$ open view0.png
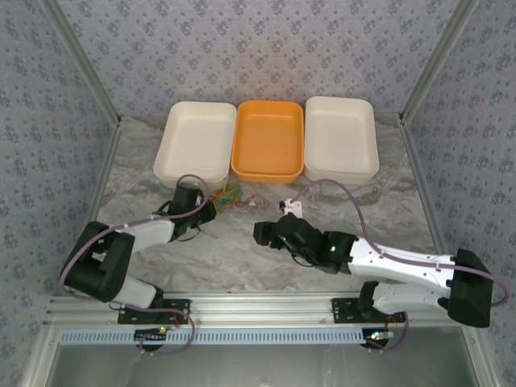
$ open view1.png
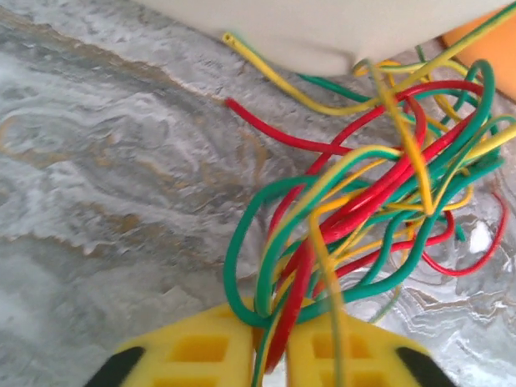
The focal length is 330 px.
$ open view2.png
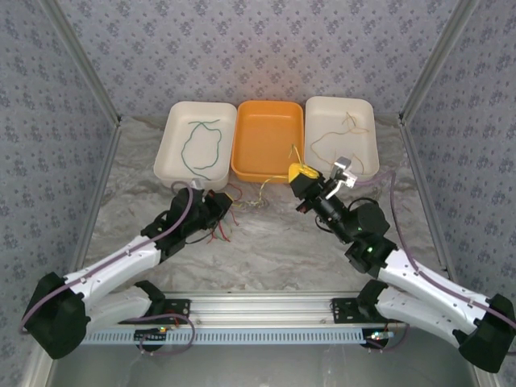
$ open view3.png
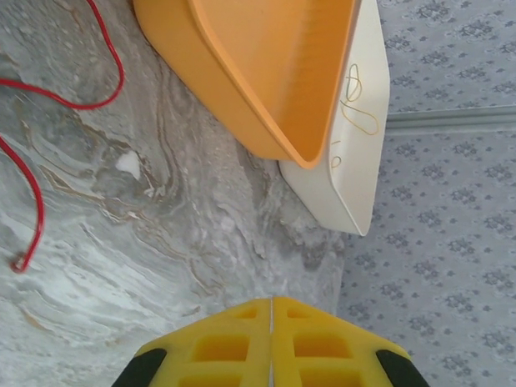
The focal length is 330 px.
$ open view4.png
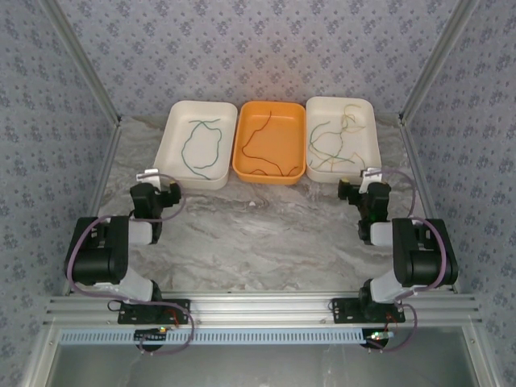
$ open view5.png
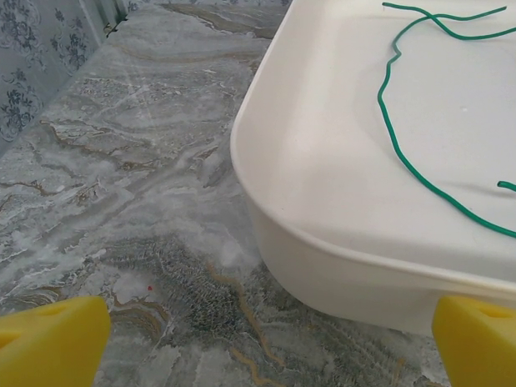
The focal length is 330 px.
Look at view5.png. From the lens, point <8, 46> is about 12.2 inches away.
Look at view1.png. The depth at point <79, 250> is 3.6 inches.
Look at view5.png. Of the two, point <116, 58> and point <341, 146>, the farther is point <116, 58>.
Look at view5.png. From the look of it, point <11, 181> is 8.7 inches from the camera.
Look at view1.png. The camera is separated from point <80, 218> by 3.6 inches.
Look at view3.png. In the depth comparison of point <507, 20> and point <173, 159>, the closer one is point <173, 159>.
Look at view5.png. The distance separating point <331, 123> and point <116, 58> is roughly 8.8 inches.
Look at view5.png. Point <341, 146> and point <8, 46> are 12.7 inches apart.
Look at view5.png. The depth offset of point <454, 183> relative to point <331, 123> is -1.5 inches.
